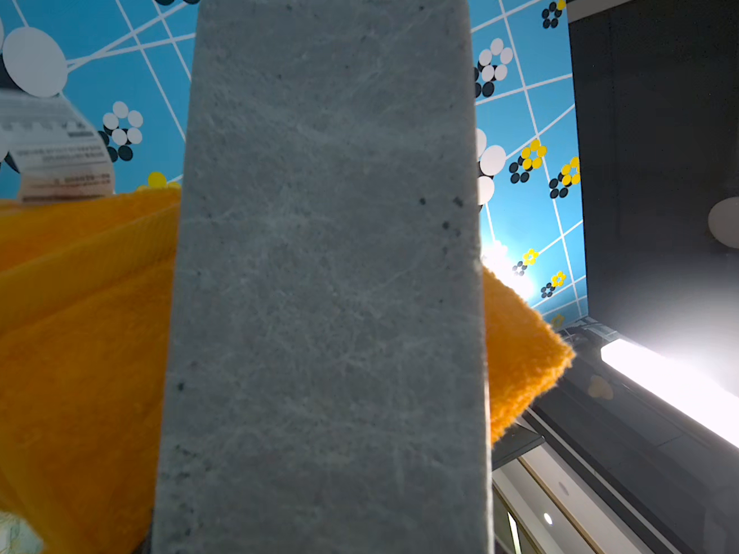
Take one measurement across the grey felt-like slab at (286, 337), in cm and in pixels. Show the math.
Actual size ≈ 6.4 cm
Endpoints: (171, 337), (482, 337)
Apparent size = 482 - 171 = 311 px
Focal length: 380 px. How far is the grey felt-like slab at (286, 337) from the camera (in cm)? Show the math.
Depth = focal length × actual size / apparent size = 380 × 6.4 / 311 = 7.8 cm
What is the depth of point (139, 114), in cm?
55.8
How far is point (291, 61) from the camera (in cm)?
8.7
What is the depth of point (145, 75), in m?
0.54
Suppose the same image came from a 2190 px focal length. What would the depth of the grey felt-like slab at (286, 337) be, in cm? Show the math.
Depth = focal length × actual size / apparent size = 2190 × 6.4 / 311 = 45.1 cm
